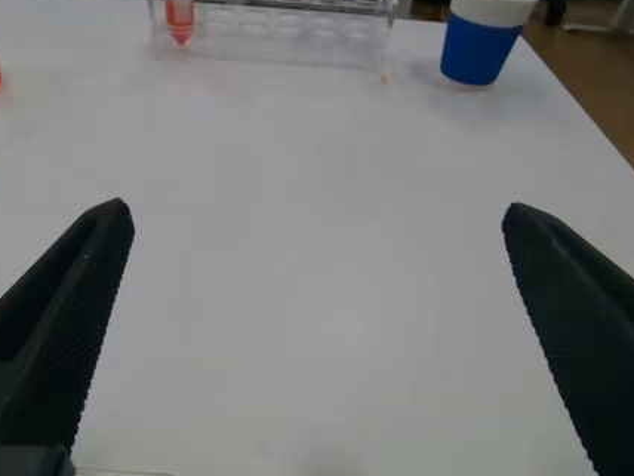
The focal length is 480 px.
foreground pick, the spot at (301,337) vs the spot at (434,227): spot at (301,337)
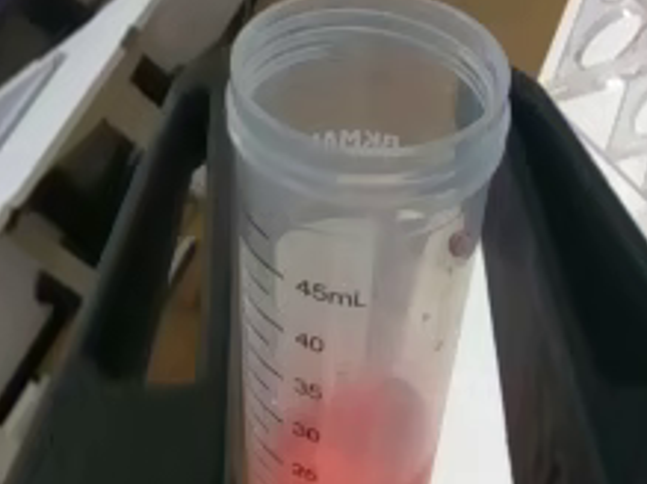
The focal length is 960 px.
foreground pick, the spot at (158,87) vs the spot at (42,72): spot at (42,72)
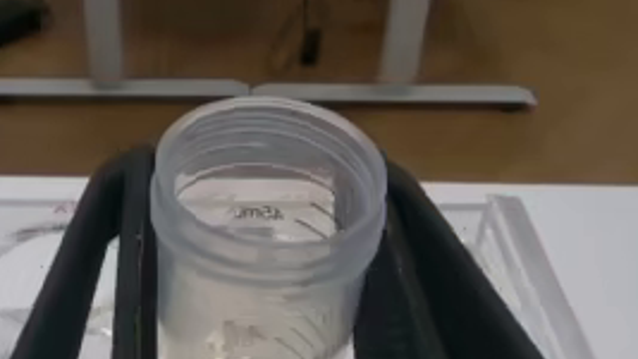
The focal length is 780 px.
foreground pick, the spot at (94,70) vs the spot at (531,20): spot at (94,70)
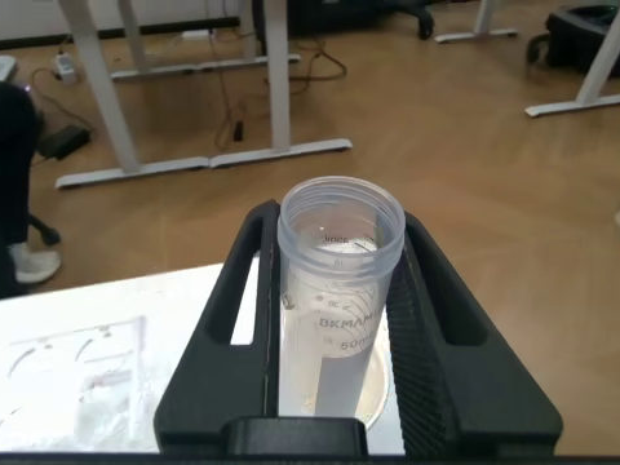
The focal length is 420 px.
foreground pick, the spot at (567,353) vs the spot at (618,94): spot at (567,353)
